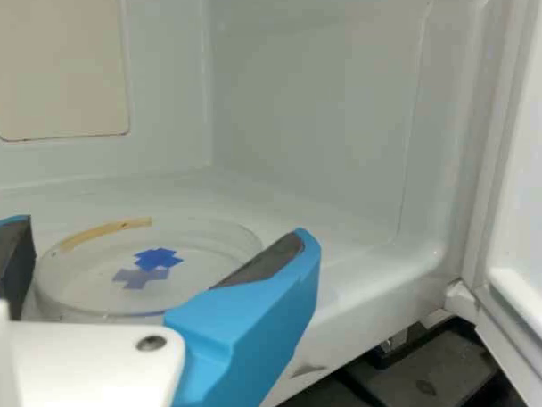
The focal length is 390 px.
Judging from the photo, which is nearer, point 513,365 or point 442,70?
point 513,365

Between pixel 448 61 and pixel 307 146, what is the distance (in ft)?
0.397

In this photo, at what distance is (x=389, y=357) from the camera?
0.201 metres

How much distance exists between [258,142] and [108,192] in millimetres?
134

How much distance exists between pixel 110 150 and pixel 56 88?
0.215ft

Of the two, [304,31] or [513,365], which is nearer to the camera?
[513,365]

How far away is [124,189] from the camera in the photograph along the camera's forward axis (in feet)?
1.106

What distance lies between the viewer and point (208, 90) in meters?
0.399

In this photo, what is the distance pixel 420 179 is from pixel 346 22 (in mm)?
111

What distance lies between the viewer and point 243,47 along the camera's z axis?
0.342 meters

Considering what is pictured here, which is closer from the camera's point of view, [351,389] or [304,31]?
[351,389]

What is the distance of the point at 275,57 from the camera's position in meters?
0.310

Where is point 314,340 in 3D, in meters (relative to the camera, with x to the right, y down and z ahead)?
(0.019, 0.060, 0.171)

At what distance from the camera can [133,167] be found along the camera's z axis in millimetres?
381

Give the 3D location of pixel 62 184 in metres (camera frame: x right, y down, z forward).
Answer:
(-0.180, -0.017, 0.342)

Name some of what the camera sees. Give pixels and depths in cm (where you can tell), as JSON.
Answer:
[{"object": "incubator", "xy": [345, 278], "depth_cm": 18.9}, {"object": "petri dish", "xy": [198, 245]}]

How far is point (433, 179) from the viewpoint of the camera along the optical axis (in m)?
0.213

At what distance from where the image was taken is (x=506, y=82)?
17.6 cm
